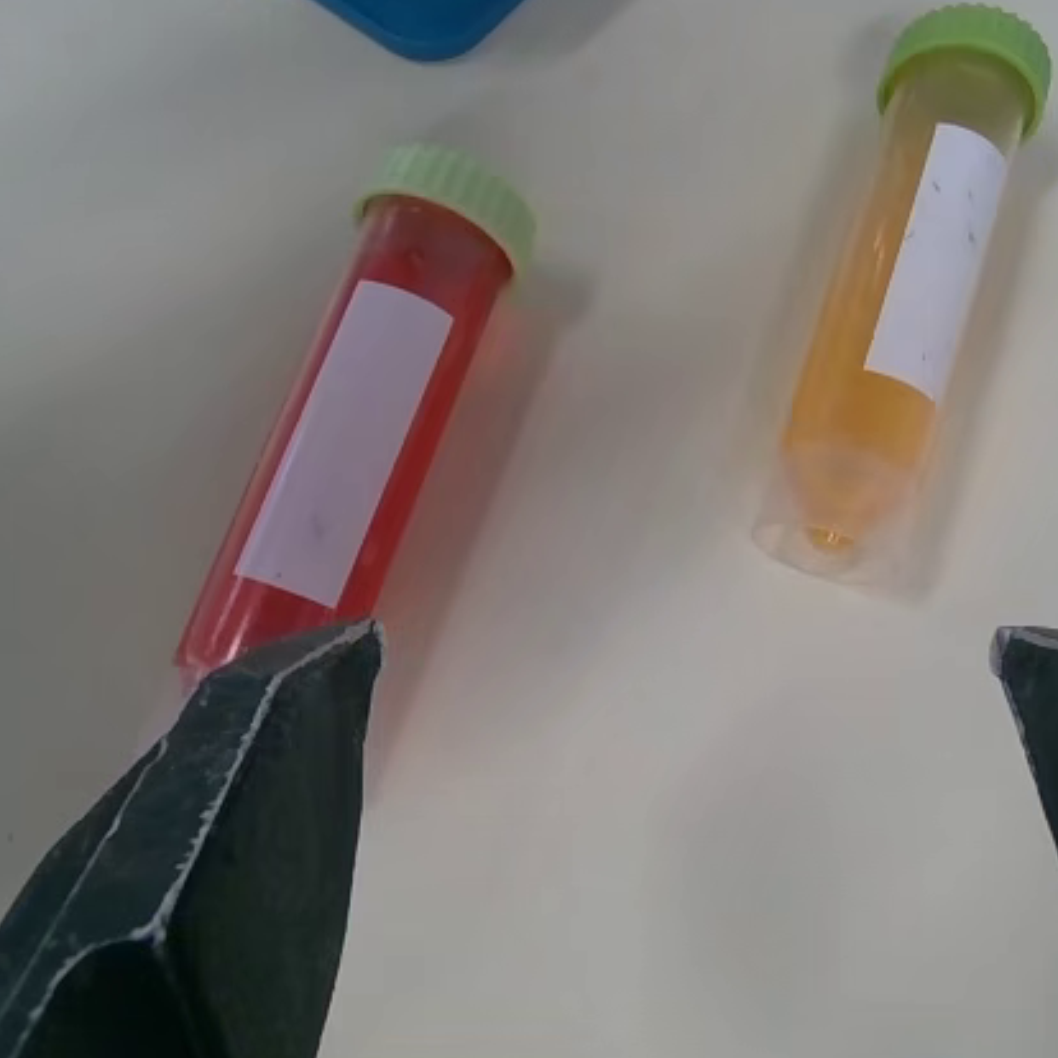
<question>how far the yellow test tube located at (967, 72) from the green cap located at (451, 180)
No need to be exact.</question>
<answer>4 in</answer>
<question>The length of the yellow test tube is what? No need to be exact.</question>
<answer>5 in</answer>
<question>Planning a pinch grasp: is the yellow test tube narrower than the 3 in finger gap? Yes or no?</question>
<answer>yes</answer>
